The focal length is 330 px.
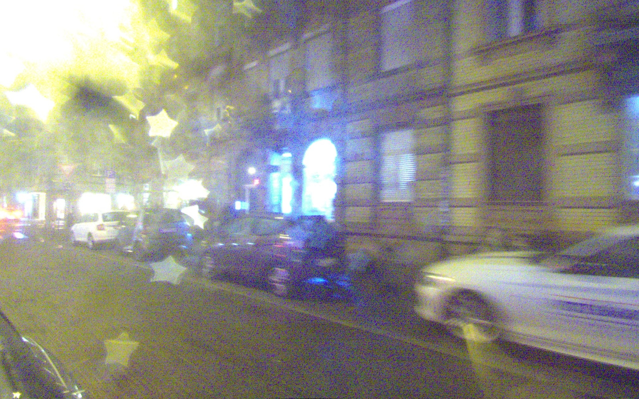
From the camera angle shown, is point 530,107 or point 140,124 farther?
point 140,124

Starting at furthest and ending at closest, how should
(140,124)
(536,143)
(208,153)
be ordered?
1. (140,124)
2. (208,153)
3. (536,143)

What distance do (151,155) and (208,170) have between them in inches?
223

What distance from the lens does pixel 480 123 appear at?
7973 mm

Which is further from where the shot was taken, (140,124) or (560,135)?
(140,124)

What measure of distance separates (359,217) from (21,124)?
62.7 meters

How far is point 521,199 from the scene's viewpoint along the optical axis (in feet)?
24.4

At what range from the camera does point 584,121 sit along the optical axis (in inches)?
264

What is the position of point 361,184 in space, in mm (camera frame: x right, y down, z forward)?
(1434, -414, 10138)

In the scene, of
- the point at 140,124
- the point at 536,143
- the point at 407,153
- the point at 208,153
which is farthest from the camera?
the point at 140,124

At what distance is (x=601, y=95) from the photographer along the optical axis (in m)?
6.50

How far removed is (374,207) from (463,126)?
3200mm

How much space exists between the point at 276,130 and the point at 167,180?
33.5 ft

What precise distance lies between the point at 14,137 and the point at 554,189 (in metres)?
71.6

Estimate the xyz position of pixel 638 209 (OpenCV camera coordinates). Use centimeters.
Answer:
(602, 20, 617)

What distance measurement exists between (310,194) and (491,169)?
6.18 metres

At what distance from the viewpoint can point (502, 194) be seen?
7.75m

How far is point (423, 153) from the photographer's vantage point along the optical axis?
350 inches

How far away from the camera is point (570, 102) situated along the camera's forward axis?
6850 mm

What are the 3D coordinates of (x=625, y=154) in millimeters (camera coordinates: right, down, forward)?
(5873, -804, 6280)

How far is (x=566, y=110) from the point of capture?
22.7 ft

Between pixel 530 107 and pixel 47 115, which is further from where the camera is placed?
pixel 47 115

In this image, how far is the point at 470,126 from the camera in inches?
318
